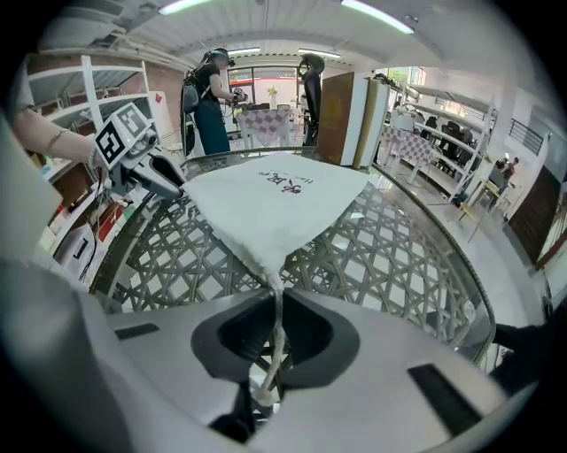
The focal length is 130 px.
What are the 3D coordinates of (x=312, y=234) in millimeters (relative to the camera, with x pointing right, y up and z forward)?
(39, -15, 164)

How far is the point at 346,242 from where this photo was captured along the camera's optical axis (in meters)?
0.169

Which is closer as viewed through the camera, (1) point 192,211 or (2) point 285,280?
(2) point 285,280

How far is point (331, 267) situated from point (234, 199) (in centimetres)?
16.7

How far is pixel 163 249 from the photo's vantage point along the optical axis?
164 mm

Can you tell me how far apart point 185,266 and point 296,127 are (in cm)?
576.2

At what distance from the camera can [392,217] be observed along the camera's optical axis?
0.656 ft

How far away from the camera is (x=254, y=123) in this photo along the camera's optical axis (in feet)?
4.239

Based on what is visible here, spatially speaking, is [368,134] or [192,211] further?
[368,134]

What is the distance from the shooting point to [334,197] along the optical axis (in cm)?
20.2

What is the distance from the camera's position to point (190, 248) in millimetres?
169

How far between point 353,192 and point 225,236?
0.727 ft

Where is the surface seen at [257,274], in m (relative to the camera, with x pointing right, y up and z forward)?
(-0.026, -0.058, 0.141)

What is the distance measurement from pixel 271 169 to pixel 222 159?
0.213 m

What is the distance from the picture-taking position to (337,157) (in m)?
0.312

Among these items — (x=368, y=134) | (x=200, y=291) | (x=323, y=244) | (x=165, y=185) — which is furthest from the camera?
(x=368, y=134)

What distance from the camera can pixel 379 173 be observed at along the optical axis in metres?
0.311
